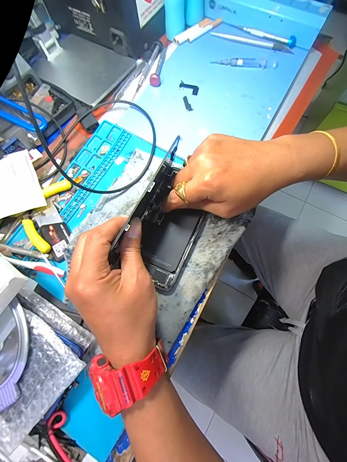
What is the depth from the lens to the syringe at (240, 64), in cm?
36.1
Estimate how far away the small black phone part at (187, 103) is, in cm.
34.4
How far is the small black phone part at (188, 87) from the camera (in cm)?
35.4
